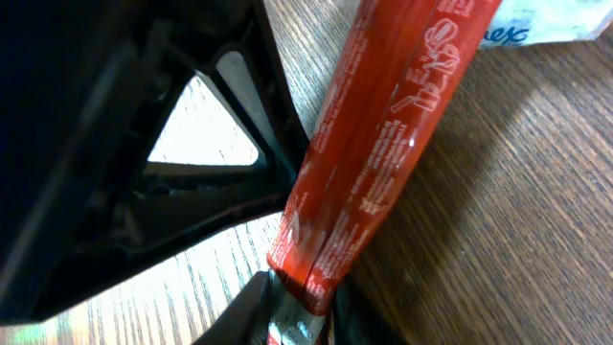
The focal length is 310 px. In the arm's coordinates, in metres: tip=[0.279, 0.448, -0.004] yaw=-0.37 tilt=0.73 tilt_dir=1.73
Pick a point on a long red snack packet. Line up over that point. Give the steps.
Long red snack packet: pixel (414, 38)
Where the gripper would land: (302, 285)
Offset right in the image ≈ 0.038 m
Offset up in the image ≈ 0.055 m
Image right, in the arm's axes = (cos(yaw), sin(yaw)) = (cos(-0.37), sin(-0.37)) = (0.932, -0.362)
Image up, in the arm's axes = (-sin(yaw), cos(yaw)) = (0.362, 0.932)
Move = offset right × image right + offset up × image up = 0.038 × (0.932, -0.362) + 0.055 × (0.362, 0.932) = (0.055, 0.038) m
New position = tip + move = (0.279, 0.448) + (0.055, 0.038) = (0.334, 0.486) m
Distance to move = √(0.055² + 0.038²) = 0.067 m
Lined up already (within 0.02 m)? 0.067 ≥ 0.02, so no
